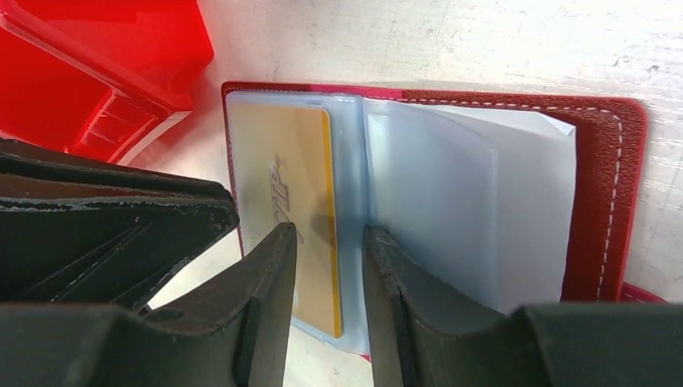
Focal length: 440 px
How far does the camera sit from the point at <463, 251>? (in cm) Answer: 12.5 cm, roughly.
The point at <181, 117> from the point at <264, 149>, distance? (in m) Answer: ~0.045 m
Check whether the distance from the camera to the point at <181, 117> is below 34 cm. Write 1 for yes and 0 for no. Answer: 1
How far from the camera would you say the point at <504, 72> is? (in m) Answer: Around 0.106 m.
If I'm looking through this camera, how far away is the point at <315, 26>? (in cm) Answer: Somewhere near 14.7 cm.
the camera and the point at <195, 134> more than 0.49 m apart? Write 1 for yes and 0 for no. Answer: 0
